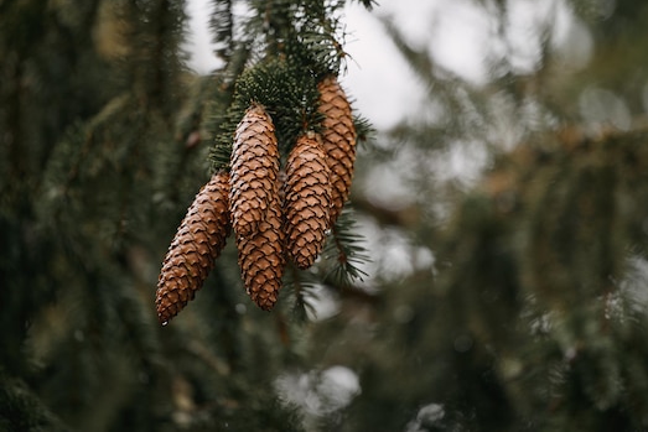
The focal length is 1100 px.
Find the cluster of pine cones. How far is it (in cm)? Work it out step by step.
Location: (265, 206)
Opposite edges: (159, 319), (350, 107)
Apparent size = √((350 - 159)² + (319 - 107)²) = 285 px
Real size ≈ 20.5 cm
Distance = focal length × real size / apparent size = 1100 × 20.5 / 285 = 79.1 cm
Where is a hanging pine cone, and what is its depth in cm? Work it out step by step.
Location: (193, 248)
Opposite edges: (161, 322), (227, 173)
Apparent size = √((227 - 161)² + (322 - 173)²) = 163 px
Real size ≈ 11.8 cm
Distance = focal length × real size / apparent size = 1100 × 11.8 / 163 = 79.6 cm
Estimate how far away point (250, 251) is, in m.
0.773
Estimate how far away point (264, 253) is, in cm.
77.4
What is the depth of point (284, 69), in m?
0.852
